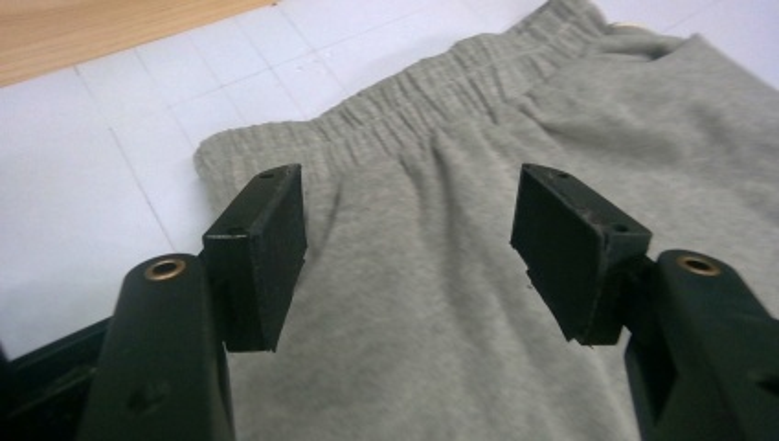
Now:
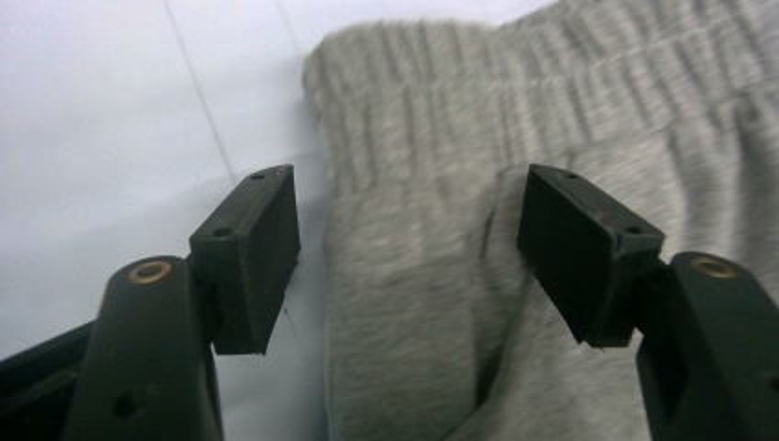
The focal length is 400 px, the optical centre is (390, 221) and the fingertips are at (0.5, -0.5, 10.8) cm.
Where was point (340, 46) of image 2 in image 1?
[208, 143]
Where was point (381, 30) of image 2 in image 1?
[230, 133]
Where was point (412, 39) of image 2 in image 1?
[246, 134]
